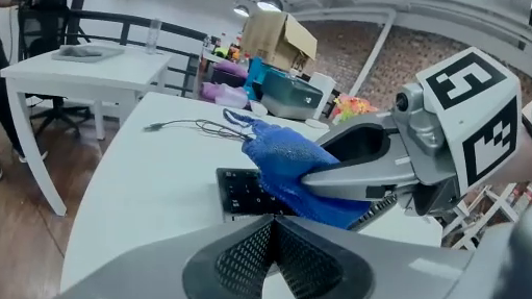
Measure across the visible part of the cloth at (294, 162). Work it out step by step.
True size ≈ 6.3 cm
Opposite edges: (271, 193), (310, 141)
Size in the image = √((310 − 271)² + (193 − 141)²) = 65 px
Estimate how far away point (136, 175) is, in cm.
15.2
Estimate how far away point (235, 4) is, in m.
3.286
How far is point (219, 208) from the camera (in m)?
0.170
